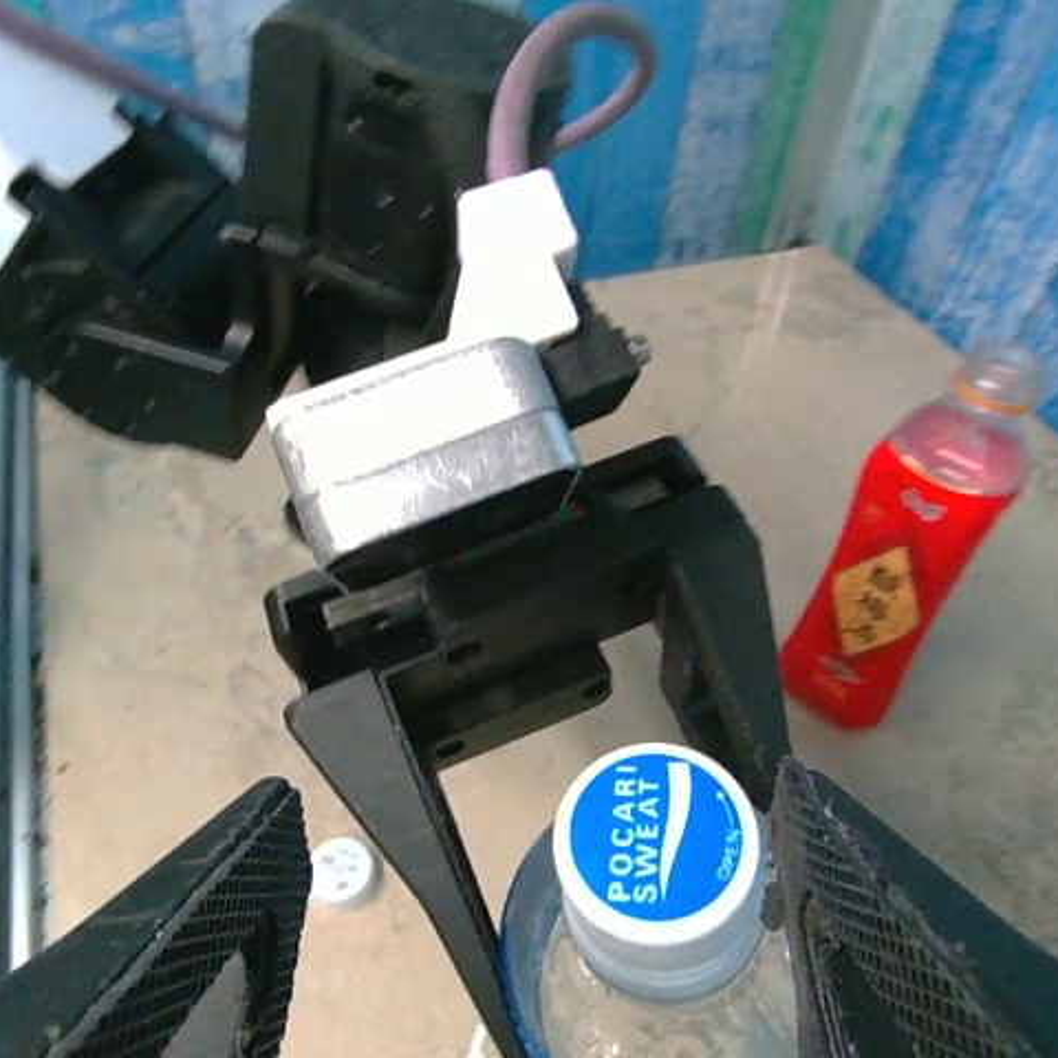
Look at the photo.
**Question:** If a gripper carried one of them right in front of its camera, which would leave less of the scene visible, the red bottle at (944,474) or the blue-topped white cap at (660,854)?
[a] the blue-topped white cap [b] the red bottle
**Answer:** [b]

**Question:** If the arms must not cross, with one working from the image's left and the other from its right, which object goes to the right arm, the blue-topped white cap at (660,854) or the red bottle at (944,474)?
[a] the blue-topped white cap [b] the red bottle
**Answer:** [b]

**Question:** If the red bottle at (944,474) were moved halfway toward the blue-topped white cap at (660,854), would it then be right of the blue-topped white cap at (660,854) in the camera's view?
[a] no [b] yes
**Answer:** [b]

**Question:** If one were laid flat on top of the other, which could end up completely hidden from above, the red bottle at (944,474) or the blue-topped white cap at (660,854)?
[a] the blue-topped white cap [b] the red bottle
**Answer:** [a]

